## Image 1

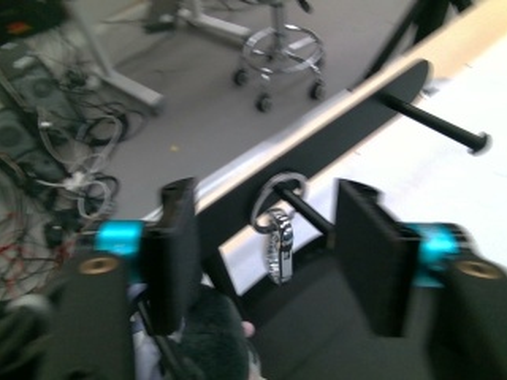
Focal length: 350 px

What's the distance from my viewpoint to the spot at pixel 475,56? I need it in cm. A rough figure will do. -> 48 centimetres
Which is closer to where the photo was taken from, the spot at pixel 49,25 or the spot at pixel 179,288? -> the spot at pixel 179,288
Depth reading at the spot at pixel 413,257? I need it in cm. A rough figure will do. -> 7 centimetres
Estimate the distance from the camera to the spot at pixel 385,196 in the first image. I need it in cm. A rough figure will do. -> 34 centimetres
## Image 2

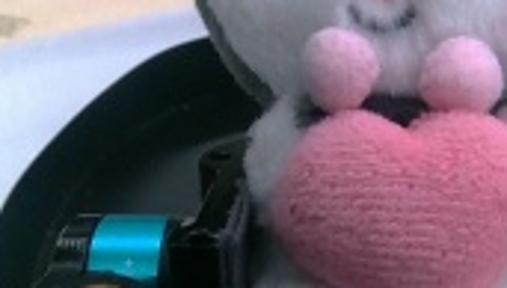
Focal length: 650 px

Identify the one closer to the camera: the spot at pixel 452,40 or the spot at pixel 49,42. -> the spot at pixel 452,40
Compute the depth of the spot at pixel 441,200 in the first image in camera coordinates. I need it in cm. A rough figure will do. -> 33 centimetres
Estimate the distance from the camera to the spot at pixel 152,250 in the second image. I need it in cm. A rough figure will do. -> 8 centimetres
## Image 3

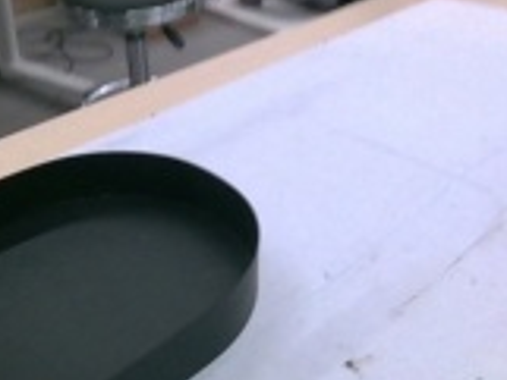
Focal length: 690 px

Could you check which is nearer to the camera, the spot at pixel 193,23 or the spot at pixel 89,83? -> the spot at pixel 89,83
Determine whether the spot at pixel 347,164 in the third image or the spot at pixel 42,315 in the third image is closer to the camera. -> the spot at pixel 42,315 in the third image
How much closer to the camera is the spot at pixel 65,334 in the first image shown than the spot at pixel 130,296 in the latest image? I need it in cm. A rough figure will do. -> 28 centimetres
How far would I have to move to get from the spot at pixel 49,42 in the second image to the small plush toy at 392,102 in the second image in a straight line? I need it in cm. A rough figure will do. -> 22 centimetres
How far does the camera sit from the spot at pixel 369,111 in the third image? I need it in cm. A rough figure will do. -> 51 centimetres
